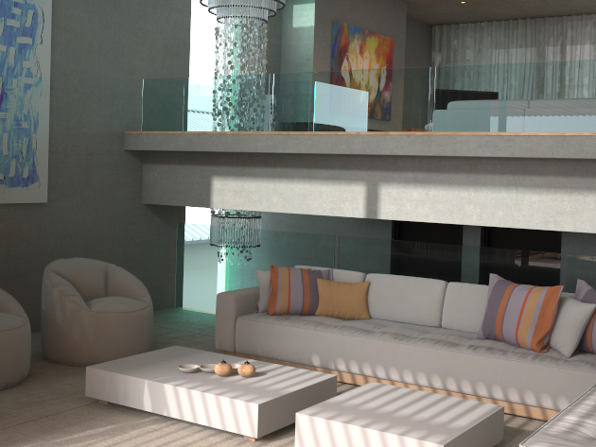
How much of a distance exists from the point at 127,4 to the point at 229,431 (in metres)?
5.29

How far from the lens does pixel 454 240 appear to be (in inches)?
356

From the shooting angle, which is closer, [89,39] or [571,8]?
[89,39]

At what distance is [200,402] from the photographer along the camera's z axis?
5.15 metres

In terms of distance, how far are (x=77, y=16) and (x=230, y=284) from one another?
320 centimetres

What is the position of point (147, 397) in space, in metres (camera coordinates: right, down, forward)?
(-0.96, 1.11, 5.39)

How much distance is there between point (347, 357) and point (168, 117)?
3.63m

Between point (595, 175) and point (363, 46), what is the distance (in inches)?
235

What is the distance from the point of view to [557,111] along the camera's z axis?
256 inches

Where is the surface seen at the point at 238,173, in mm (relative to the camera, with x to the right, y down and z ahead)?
(-591, -503, 8355)

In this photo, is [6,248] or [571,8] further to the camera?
[571,8]

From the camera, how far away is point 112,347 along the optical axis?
22.2 feet

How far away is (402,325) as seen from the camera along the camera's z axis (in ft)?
22.3

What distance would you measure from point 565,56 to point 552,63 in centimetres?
770

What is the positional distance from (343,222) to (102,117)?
296 cm

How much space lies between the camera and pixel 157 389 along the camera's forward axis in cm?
534

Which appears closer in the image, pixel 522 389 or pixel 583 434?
pixel 583 434

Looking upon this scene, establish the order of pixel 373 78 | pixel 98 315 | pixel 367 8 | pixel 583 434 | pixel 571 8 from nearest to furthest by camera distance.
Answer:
pixel 583 434
pixel 98 315
pixel 373 78
pixel 367 8
pixel 571 8

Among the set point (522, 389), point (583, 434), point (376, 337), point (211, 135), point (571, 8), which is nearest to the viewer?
point (583, 434)

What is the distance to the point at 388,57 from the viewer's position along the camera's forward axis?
12.5 meters

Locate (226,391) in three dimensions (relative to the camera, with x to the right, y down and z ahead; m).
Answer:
(-0.44, 1.03, 5.17)

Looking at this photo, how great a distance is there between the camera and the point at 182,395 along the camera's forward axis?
5228mm

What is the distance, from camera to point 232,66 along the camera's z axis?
9513 mm
